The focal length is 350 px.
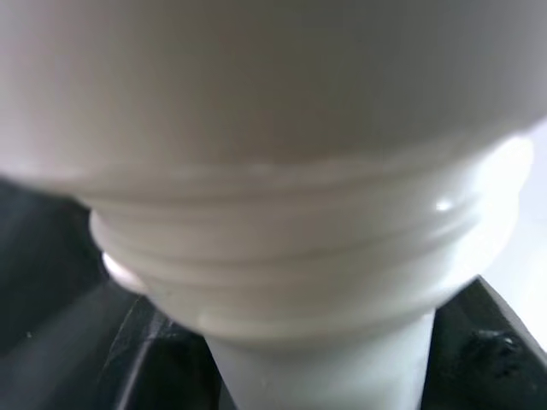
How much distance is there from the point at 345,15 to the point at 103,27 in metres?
0.030

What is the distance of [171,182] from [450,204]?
4.2 cm

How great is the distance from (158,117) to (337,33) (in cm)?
2.6

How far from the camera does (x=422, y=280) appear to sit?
2.40 inches

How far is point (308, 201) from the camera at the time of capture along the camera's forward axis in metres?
0.048

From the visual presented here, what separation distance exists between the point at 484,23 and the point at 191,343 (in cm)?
6.3

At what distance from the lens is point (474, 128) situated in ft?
0.165

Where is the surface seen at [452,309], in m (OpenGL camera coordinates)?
(0.031, -0.019, -0.061)

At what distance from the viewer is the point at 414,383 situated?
0.060 metres

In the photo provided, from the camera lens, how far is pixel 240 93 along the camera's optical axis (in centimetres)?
4.4

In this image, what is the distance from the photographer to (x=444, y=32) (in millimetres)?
44

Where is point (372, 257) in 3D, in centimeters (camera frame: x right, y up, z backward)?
(1.5, -0.8, -5.2)

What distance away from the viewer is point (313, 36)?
1.63 inches

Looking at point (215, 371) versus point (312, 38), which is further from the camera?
point (215, 371)

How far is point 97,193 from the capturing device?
53 millimetres

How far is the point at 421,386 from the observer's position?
0.061 meters

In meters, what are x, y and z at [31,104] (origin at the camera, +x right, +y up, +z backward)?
(-0.035, 0.014, -0.050)
